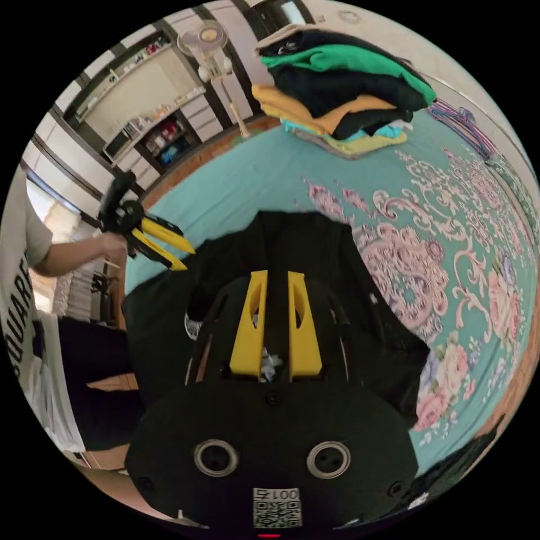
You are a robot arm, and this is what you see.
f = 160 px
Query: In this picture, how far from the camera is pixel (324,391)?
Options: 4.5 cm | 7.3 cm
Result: 4.5 cm
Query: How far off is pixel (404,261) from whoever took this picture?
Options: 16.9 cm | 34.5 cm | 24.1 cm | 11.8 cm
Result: 24.1 cm
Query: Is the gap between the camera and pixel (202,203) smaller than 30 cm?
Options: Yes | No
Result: No
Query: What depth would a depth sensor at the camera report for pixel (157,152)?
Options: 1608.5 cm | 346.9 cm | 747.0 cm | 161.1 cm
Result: 161.1 cm
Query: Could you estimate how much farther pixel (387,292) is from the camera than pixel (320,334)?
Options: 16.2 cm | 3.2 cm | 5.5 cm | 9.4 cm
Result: 16.2 cm
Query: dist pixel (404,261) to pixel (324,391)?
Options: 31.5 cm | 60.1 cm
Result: 31.5 cm
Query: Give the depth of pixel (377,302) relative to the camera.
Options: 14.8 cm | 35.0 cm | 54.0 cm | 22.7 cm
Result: 22.7 cm
